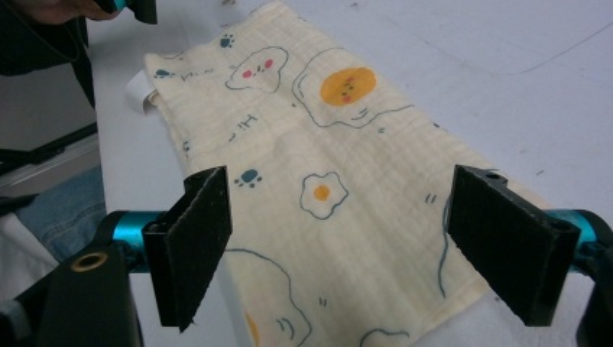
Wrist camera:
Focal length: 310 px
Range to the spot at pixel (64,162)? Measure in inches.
48.2 inches.
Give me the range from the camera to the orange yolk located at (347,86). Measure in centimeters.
20.1 centimeters.
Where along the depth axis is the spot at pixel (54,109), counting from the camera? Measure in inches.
56.3 inches.
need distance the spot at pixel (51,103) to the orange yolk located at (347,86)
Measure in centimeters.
177.9 centimeters.
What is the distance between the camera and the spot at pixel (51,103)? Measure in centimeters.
146.4 centimeters.
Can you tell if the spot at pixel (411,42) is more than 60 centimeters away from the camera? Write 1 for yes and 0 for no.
0
